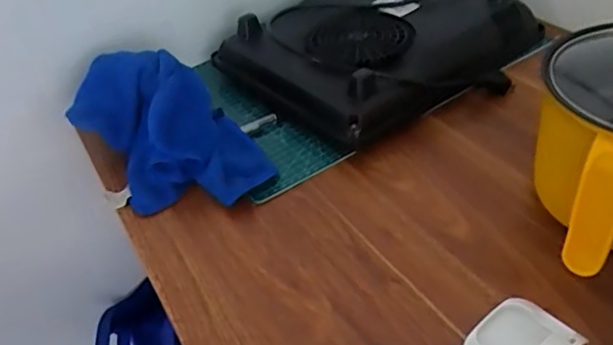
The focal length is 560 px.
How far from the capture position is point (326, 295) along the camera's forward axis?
44.7 centimetres

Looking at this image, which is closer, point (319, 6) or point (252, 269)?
point (252, 269)

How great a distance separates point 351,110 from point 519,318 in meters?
0.250

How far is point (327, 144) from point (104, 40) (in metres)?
0.280

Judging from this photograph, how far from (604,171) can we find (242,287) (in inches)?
11.22

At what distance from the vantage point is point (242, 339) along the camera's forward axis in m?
0.430

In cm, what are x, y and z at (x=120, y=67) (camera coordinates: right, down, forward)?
(-20.6, -11.6, 61.6)

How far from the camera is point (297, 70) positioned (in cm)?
64.0

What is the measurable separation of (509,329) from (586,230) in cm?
8.7

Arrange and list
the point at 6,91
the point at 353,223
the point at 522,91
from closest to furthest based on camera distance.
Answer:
the point at 353,223
the point at 522,91
the point at 6,91

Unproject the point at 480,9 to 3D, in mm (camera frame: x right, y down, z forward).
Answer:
(207, -193, 664)

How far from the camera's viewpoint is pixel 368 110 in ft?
1.841

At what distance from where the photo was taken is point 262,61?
26.73 inches

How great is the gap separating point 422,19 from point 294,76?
17.3 cm

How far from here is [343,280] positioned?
18.01 inches

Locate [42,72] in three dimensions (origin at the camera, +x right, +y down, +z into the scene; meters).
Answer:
(-0.315, -0.119, 0.664)

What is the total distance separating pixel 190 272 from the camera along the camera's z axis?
0.490 m

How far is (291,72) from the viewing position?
2.128 ft

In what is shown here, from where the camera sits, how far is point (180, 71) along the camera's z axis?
0.599 meters

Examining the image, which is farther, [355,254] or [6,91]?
[6,91]

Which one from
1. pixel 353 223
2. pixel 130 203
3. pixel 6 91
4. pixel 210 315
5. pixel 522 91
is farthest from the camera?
pixel 6 91

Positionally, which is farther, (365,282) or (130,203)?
(130,203)

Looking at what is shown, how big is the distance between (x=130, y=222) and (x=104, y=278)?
0.385 meters
